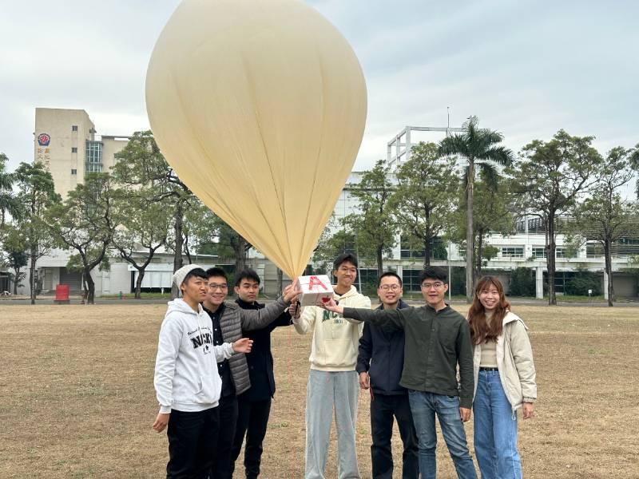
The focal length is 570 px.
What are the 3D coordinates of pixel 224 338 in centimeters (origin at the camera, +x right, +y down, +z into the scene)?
(-71, 74, 423)

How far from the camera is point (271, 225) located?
4539mm

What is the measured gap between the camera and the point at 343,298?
4672 mm

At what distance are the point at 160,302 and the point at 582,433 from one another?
30.2m

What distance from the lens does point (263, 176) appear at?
447 centimetres

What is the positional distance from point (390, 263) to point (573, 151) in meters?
20.5

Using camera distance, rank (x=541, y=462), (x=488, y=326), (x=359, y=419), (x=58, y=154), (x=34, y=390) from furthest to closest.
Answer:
(x=58, y=154) → (x=34, y=390) → (x=359, y=419) → (x=541, y=462) → (x=488, y=326)

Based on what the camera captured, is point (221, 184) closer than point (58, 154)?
Yes

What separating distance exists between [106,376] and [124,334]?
6.67 meters

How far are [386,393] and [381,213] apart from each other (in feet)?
92.7

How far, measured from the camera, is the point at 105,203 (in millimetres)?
32938

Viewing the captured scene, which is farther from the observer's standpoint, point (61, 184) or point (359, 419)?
point (61, 184)

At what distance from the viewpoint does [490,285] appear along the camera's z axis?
13.5 feet

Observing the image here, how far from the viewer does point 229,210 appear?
4.63 m

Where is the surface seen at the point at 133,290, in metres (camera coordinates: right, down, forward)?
(-16.12, 4.47, 49.09)

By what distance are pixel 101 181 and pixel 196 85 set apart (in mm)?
30673

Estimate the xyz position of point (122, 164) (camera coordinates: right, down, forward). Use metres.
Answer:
(-10.04, -3.81, 28.83)

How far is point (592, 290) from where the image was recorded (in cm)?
4669

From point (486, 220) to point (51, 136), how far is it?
5387 centimetres

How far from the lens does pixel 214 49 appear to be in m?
4.44

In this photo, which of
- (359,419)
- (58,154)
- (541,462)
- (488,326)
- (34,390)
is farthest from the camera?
(58,154)

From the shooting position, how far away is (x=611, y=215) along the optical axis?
31953 mm

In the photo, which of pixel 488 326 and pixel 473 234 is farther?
pixel 473 234
